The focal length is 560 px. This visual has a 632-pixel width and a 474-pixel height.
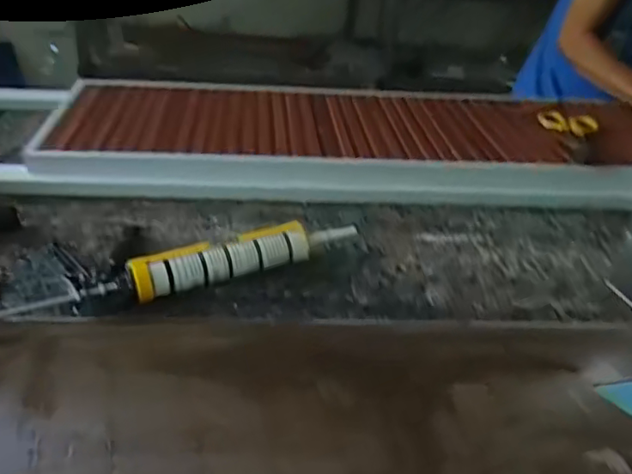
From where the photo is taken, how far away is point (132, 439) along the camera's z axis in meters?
0.464

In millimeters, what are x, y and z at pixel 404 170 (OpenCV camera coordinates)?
(156, -119, 1016)

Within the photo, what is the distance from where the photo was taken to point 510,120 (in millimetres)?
1228

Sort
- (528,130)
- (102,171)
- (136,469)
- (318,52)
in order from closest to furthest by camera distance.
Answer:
(136,469), (102,171), (528,130), (318,52)

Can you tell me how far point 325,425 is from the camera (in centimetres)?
48.9

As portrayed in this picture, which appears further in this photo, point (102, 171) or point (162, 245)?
point (102, 171)

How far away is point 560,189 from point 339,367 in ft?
2.030

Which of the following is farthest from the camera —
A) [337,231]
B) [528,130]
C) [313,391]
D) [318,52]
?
[318,52]

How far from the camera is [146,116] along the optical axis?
1067mm

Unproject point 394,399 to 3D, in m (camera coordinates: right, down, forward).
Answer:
(0.072, 0.150, 0.524)

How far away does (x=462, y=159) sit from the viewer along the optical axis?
102.9cm

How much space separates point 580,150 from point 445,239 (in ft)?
1.306

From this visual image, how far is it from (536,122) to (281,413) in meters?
0.948

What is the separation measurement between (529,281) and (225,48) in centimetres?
190.9

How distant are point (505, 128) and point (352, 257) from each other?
0.565m

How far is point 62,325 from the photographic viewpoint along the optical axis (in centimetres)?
61.8

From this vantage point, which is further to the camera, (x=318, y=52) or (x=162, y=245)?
(x=318, y=52)

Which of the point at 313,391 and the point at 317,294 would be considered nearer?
the point at 313,391

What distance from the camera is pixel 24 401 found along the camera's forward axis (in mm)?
483

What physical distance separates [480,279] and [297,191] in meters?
0.330

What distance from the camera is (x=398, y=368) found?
22.26 inches

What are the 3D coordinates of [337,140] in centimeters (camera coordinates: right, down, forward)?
(3.8, -17.9, 104.6)

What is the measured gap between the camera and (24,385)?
499mm
